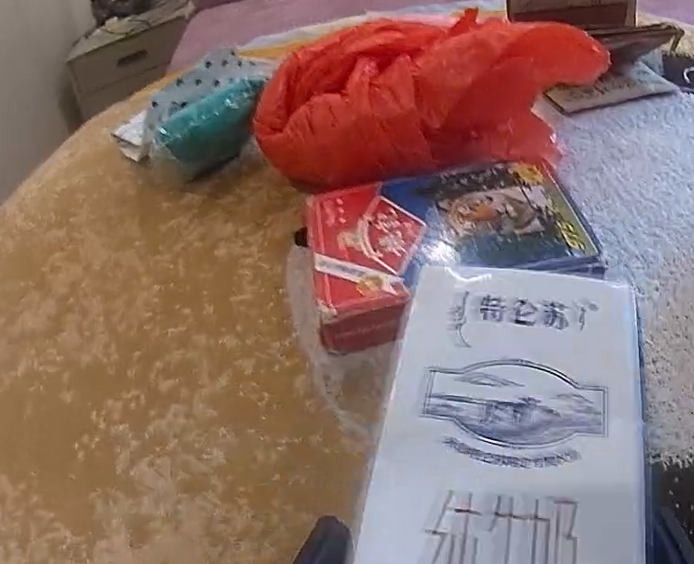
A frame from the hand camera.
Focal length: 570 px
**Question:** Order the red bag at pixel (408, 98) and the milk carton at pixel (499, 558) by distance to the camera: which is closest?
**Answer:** The milk carton.

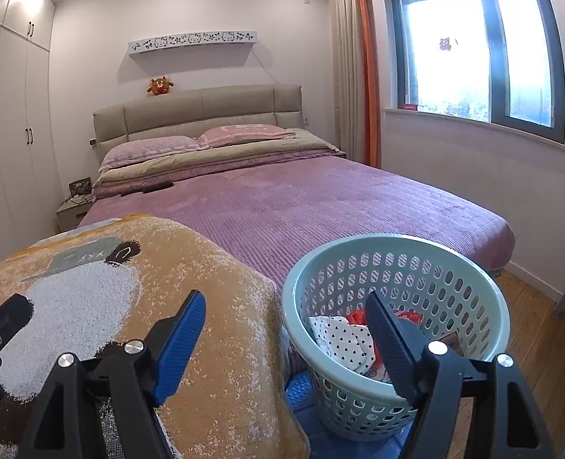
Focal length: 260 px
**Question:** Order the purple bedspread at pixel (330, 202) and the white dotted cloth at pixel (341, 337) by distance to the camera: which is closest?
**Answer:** The white dotted cloth.

